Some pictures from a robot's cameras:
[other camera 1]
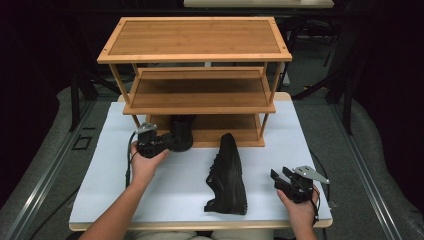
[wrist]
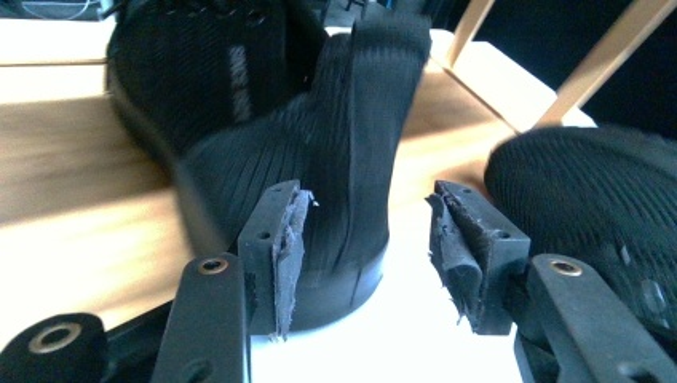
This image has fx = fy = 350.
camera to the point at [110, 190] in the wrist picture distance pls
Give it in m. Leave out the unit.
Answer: 0.183
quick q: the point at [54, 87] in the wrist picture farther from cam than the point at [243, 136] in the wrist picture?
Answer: yes
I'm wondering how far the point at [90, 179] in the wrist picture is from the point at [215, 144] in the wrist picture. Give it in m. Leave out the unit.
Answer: 0.087
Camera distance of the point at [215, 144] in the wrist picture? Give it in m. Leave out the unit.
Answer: 0.151
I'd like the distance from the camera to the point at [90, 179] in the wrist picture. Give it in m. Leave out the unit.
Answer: 0.184
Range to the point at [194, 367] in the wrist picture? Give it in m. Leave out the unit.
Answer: 0.046
